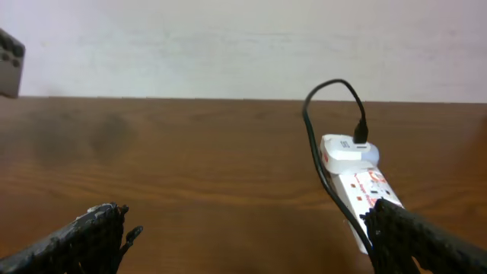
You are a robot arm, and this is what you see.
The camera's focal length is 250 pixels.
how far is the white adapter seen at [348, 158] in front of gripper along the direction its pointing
21.3 centimeters forward.
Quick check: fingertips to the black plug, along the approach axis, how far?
That'd be 23.2 centimeters.
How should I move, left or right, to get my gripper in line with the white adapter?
Easy: right.
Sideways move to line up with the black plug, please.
Around 16.0 centimeters right.
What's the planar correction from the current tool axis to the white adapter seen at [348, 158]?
Go 14.1 centimeters right and 9.2 centimeters down.
